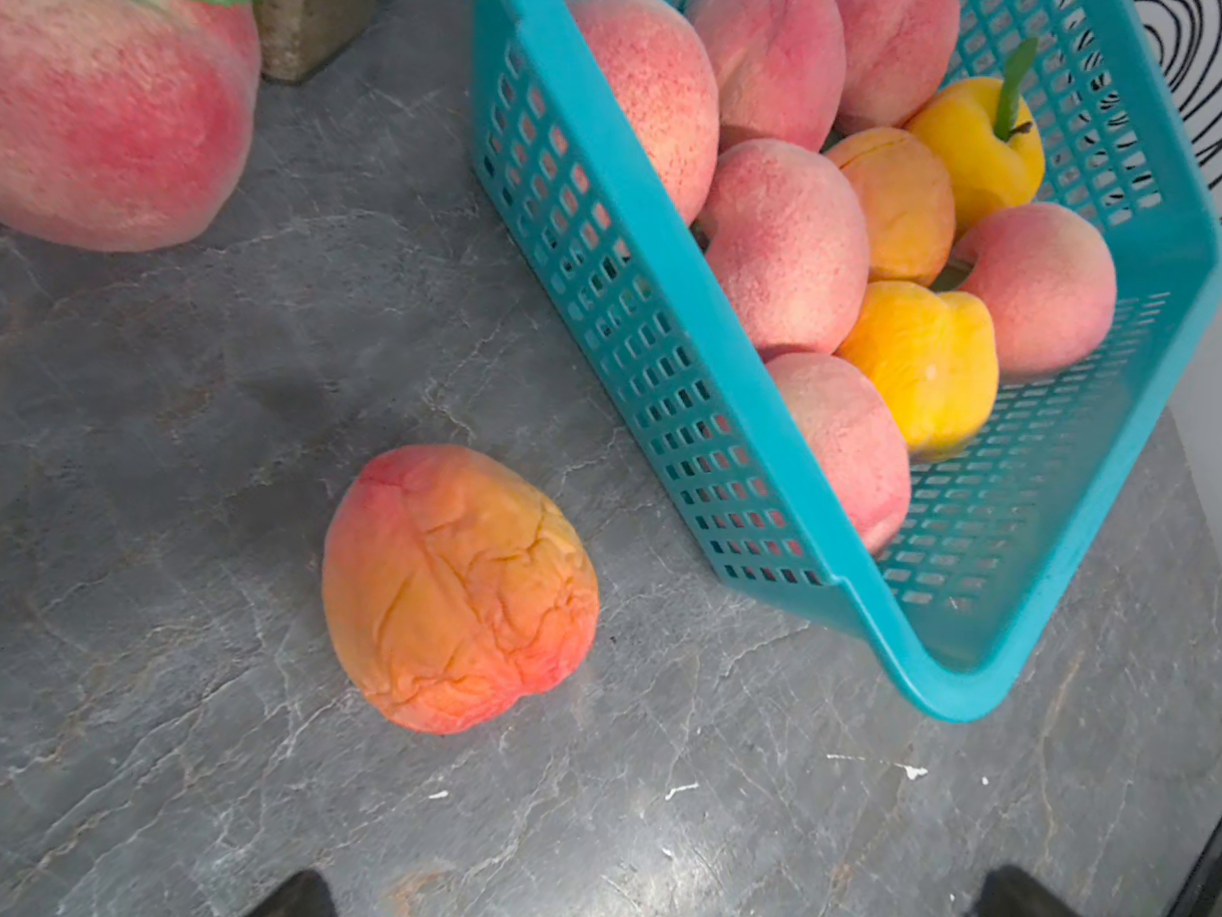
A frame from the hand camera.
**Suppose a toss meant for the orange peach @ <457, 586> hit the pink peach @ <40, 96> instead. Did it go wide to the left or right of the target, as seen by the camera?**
left

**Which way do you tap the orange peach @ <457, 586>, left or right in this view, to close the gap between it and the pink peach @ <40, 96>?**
left

